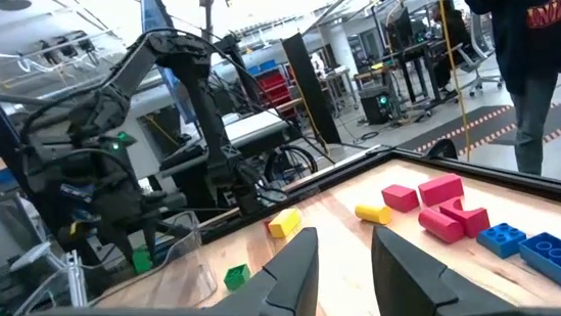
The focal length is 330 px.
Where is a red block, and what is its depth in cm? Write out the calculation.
Pixel: (445, 228)
Edges: (419, 215), (462, 237)
Span in the image = sqrt((462 - 419)^2 + (237 - 215)^2) = 48 px
Physical span ≈ 6.3 cm
Distance = focal length * physical span / span in the image = 330 * 6.3 / 48 = 43.3 cm
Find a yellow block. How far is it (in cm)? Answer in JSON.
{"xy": [377, 214], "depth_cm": 52.5}
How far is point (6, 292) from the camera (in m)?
2.134
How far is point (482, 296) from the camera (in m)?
0.062
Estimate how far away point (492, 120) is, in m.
3.720
